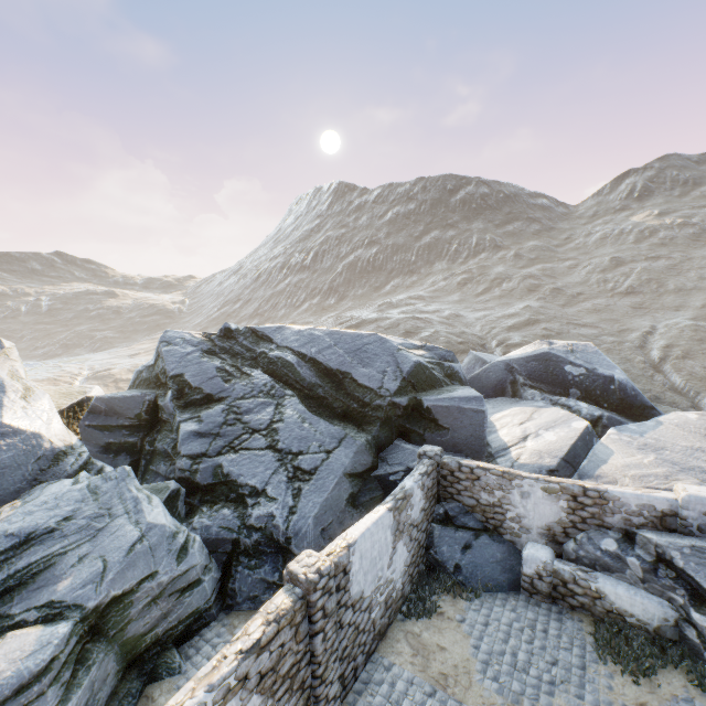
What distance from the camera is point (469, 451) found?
43.5ft

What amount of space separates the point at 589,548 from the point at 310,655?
7.37 meters

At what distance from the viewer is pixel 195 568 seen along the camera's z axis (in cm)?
848

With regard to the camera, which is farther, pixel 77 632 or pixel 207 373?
pixel 207 373

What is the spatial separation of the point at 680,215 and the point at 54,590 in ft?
306

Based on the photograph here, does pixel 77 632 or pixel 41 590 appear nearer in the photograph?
pixel 77 632

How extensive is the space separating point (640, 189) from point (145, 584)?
351ft

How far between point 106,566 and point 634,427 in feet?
55.8

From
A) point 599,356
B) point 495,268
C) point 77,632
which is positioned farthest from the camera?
point 495,268

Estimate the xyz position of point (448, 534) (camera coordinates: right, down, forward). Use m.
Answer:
(2.84, 5.39, 10.49)

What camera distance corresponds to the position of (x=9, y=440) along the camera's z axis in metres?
10.2

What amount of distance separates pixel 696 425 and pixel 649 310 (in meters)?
36.9

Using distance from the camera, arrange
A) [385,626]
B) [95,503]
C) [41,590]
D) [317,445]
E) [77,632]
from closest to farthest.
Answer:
1. [77,632]
2. [41,590]
3. [385,626]
4. [95,503]
5. [317,445]

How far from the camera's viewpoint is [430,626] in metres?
8.68

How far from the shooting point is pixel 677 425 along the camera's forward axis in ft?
43.3

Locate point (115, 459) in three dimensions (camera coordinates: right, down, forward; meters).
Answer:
(-9.75, 4.37, 14.48)

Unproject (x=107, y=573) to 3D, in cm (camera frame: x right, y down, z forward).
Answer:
(-504, 452, 725)

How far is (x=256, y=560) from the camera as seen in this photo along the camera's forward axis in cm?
966

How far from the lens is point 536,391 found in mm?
17172

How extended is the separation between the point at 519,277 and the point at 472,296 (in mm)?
7836

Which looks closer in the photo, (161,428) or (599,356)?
(161,428)

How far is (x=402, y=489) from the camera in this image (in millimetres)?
9516

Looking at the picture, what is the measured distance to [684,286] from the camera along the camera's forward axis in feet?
145
